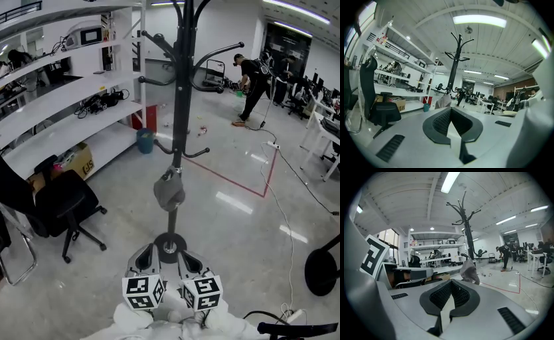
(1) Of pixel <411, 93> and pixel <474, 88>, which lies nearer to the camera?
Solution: pixel <411, 93>
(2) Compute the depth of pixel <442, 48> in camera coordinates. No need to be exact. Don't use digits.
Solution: two hundred fourteen centimetres
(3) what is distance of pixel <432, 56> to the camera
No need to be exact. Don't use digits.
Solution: two hundred nine centimetres
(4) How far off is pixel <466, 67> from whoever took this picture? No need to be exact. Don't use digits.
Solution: three hundred thirty-six centimetres
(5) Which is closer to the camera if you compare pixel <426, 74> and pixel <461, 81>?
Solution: pixel <426, 74>
